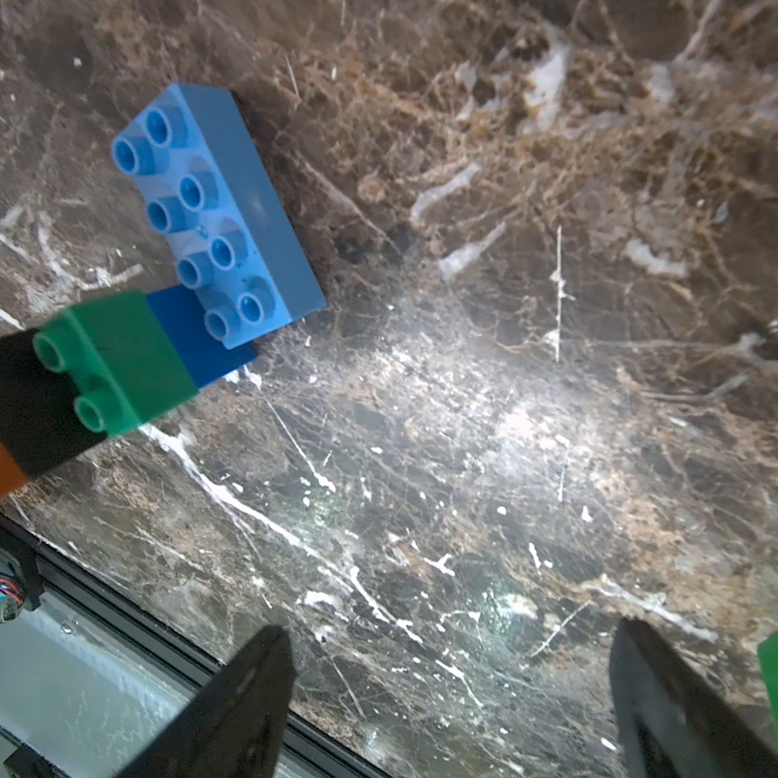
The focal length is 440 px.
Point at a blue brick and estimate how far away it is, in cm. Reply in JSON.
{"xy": [185, 150], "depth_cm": 12.5}
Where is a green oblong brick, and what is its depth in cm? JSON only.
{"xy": [101, 342], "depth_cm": 11.3}
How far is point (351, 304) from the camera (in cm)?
14.8
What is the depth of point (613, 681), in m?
0.097
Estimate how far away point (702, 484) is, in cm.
13.2
